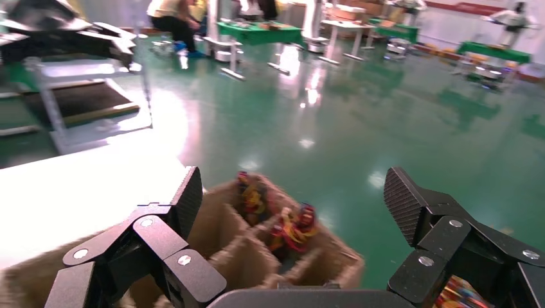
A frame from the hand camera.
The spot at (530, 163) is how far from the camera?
about 291 centimeters
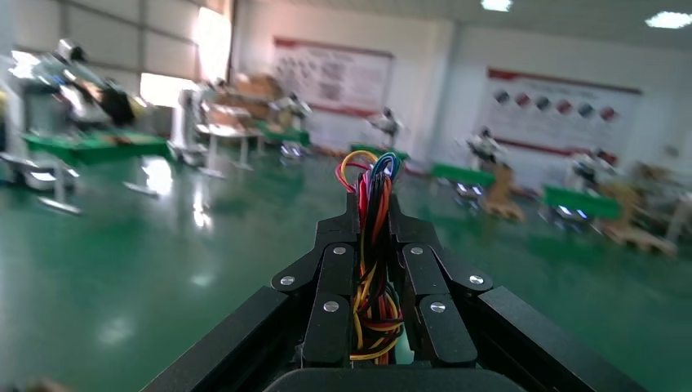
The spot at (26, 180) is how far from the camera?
about 355 centimeters
